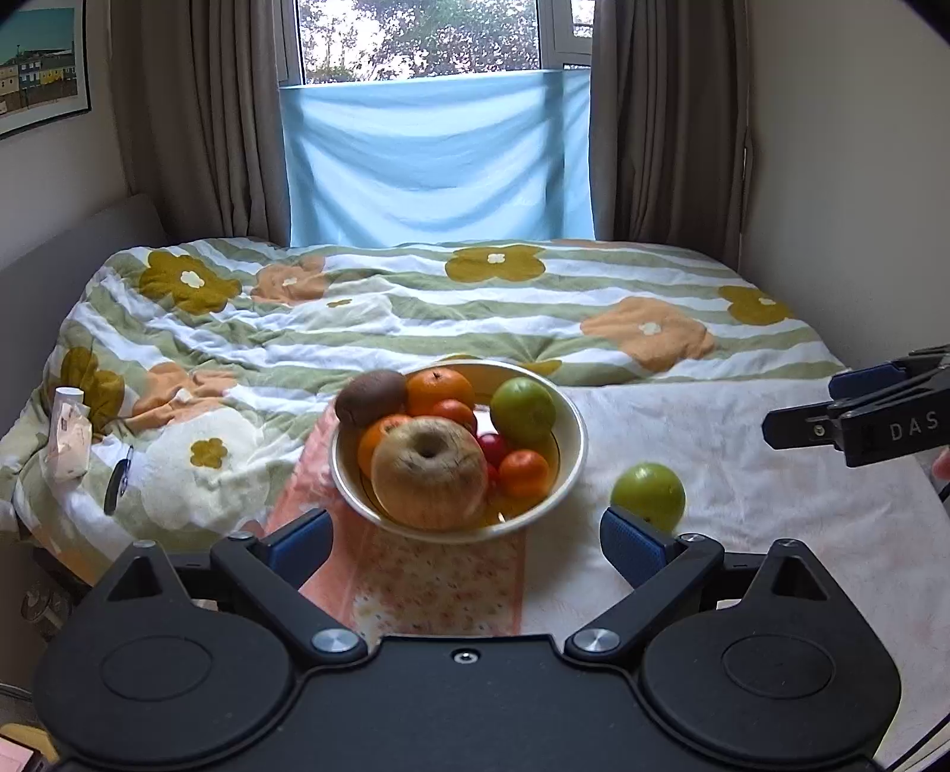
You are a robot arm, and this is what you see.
Q1. To narrow the gap between the green apple at pixel (651, 492) and the wrinkled brown apple at pixel (430, 467) by nudging only the wrinkled brown apple at pixel (430, 467), which side of the wrinkled brown apple at pixel (430, 467) do you touch, right or left, in the camera's view? Answer in JSON.
A1. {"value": "left"}

Q2. Tracing a straight line with your finger from the brown kiwi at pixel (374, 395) toward the green apple at pixel (651, 492), do you move left or right? Answer in JSON.
A2. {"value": "right"}

